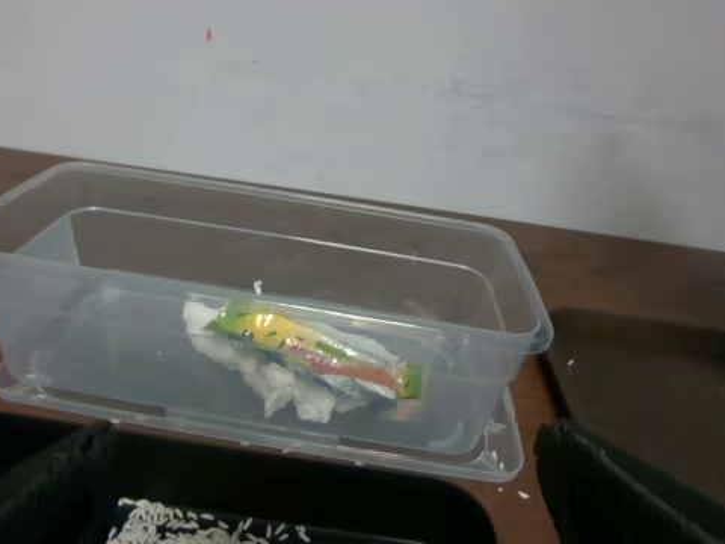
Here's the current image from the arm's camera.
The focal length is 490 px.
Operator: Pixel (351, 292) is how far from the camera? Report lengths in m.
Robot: Roughly 0.391 meters.
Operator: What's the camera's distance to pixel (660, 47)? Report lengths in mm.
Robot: Roughly 528 millimeters from the viewpoint.
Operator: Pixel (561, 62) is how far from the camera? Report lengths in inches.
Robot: It's about 21.2 inches away.
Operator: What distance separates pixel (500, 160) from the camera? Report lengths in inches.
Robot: Looks like 23.4 inches.
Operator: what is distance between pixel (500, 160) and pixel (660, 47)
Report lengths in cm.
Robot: It's about 19.0 centimeters.
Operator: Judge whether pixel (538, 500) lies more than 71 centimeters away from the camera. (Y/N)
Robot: N
